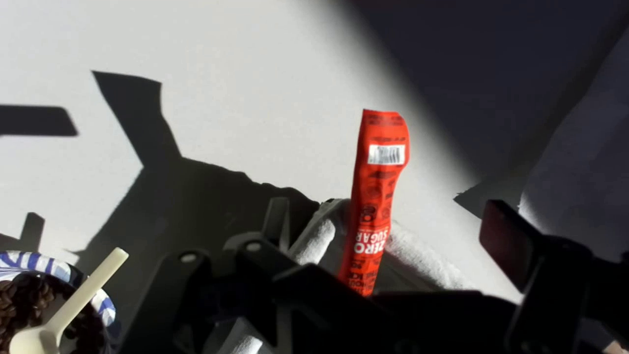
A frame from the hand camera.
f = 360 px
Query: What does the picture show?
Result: A robot or hand-held gripper's view of a red packet over a pale, sunlit surface, with a patterned container of dark brown pieces and a spoon at the lower left.
Query: How far away does the surface at x=241, y=336 sit from the point where this was shot?
Result: around 22.2 cm
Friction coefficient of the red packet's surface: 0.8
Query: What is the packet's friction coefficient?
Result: 0.8
Query: Along the viewing direction, how far away is the surface at x=236, y=251?
Result: around 11.4 cm
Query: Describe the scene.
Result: A red packet stands upright in or near the dark gripper at the bottom of the view, above a pale surface crossed by strong shadows. At the lower left is a container with a blue and white patterned rim, holding dark brown pieces and a cream-coloured spoon. Dark, shaded areas fill the upper right.
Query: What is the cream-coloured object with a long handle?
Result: It is a spoon.
Query: From where this photo was taken, how far away is the packet at x=375, y=197?
Result: around 20.4 cm
Query: How far from the surface at x=77, y=222 is the packet at x=375, y=197?
Result: around 23.3 cm
